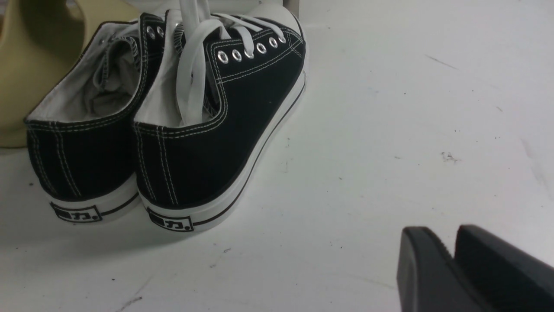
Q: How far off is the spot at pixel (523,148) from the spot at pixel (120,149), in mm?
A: around 301 mm
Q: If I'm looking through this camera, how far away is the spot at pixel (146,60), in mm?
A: around 269 mm
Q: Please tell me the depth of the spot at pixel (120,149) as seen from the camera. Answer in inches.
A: around 10 in
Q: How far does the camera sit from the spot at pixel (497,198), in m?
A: around 0.28 m
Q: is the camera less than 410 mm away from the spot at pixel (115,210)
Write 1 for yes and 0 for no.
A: 1
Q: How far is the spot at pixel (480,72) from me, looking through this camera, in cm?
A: around 39 cm
